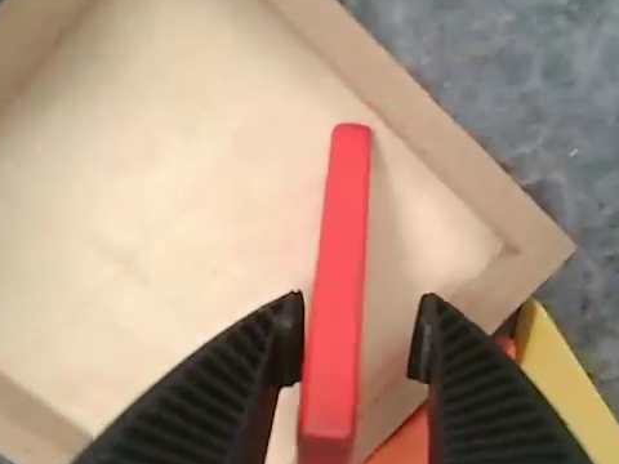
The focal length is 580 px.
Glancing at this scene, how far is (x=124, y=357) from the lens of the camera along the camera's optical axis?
0.462ft

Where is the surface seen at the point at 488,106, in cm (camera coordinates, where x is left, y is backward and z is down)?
(-4.3, -13.9, -3.0)

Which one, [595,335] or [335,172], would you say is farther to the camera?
[595,335]

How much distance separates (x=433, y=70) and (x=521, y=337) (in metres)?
0.070

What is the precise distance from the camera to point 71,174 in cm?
13.4

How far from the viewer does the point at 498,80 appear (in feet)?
0.451

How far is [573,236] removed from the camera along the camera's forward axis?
0.149m

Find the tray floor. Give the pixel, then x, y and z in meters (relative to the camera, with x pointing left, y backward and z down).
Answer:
[148,168], at (0.037, -0.136, -0.015)

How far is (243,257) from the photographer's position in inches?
5.52

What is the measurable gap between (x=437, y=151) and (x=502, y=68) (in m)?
0.027

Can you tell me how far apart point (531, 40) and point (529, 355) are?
7.7 cm

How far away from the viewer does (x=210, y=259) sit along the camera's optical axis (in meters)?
0.140

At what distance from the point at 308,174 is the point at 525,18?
63 mm

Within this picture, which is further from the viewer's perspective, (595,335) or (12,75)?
(595,335)

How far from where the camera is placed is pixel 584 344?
0.156 meters

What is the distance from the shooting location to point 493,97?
0.454ft

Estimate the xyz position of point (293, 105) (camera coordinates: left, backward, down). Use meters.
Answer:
(0.004, -0.136, -0.030)
